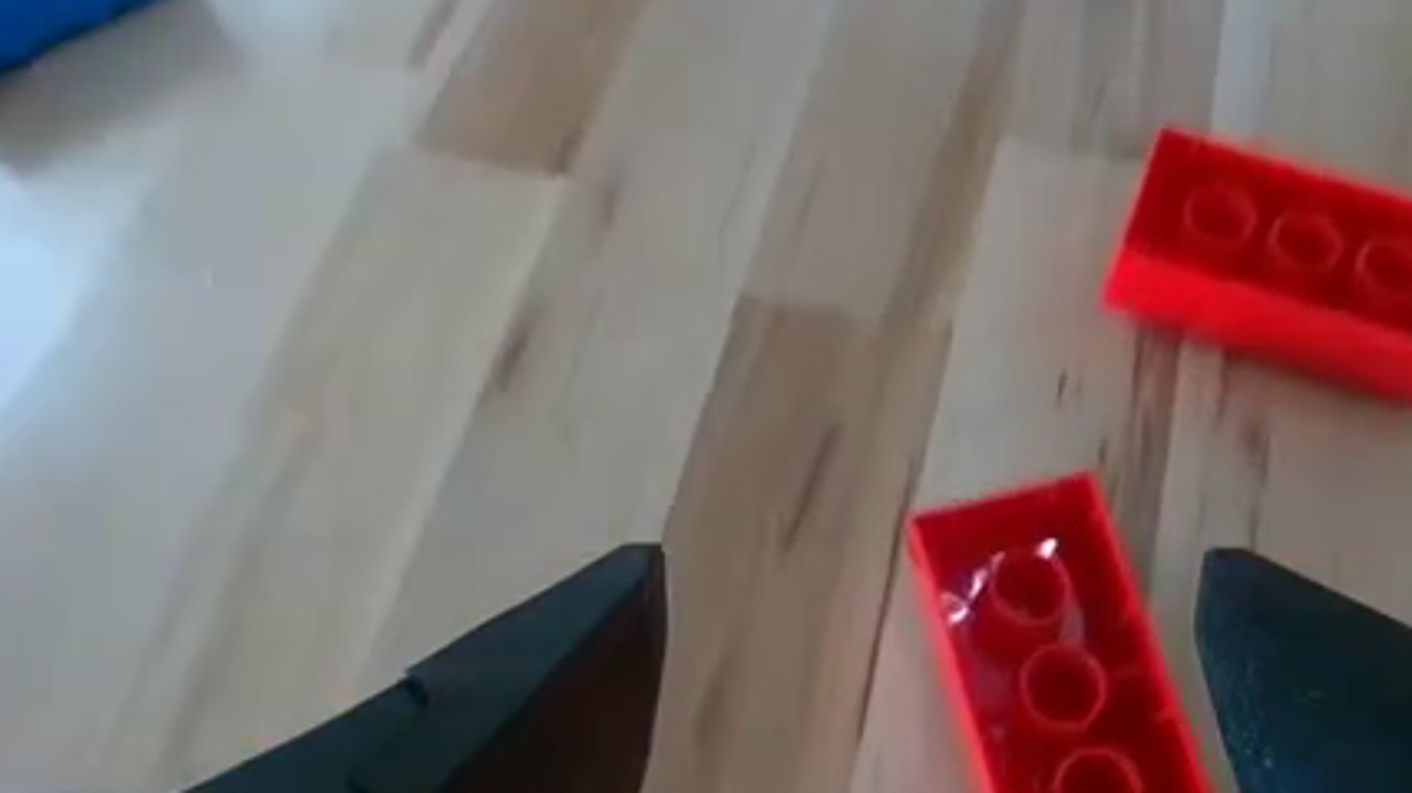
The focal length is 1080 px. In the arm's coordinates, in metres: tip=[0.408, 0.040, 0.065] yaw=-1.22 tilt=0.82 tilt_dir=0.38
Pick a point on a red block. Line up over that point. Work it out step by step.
Red block: at (1069, 738)
Going straight down, the gripper lands at: (932, 739)
Error right in the image ≈ 0.020 m
Error up in the image ≈ -0.003 m
Image right, in the arm's axes = (cos(yaw), sin(yaw)) = (cos(-1.22), sin(-1.22)) = (0.344, -0.939)
Image up, in the arm's axes = (-sin(yaw), cos(yaw)) = (0.939, 0.344)
Move = error right · image right + error up · image up = 0.020 · (0.344, -0.939) + (-0.003) · (0.939, 0.344) = (0.004, -0.020) m
New position = tip + move = (0.408, 0.040) + (0.004, -0.020) = (0.412, 0.020) m
Distance to move = √(0.004² + (-0.020)²) = 0.02040 m
Lined up to begin with (within 0.02 m)? 0.02040 ≥ 0.02, so no
